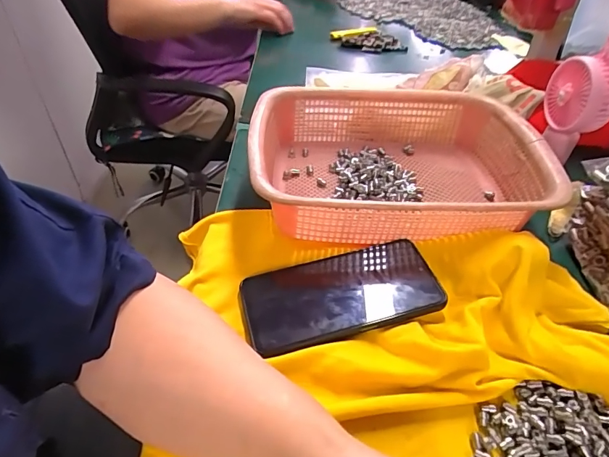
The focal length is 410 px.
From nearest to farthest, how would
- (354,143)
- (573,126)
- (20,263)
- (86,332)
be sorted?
(20,263) < (86,332) < (573,126) < (354,143)

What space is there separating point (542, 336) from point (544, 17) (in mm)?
458

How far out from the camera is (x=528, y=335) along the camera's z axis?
318 millimetres

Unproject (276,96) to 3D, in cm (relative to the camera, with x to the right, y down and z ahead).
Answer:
(-3.2, -15.3, 47.9)

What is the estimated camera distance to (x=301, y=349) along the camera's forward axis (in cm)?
31.4

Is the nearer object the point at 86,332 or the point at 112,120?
the point at 86,332

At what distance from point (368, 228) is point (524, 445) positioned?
19.7cm

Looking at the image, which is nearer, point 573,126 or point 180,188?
point 573,126

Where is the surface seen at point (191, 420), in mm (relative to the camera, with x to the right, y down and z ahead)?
(-62, 105, 226)

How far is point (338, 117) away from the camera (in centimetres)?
51.0

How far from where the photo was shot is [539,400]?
299 mm

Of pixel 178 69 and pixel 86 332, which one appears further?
pixel 178 69

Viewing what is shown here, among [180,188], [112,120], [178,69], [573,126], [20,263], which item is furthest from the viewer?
[180,188]

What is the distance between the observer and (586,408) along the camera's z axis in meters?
0.288

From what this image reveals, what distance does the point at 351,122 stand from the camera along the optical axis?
514 millimetres

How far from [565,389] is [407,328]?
4.65 inches

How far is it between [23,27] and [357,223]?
4.156 ft

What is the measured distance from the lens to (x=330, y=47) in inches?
33.53

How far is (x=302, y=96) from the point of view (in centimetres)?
49.0

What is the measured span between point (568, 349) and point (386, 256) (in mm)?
162

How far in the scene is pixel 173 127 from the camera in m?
1.139

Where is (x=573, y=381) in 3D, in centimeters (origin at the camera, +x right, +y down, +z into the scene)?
(19.5, 11.1, 30.0)

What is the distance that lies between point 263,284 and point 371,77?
48.0cm
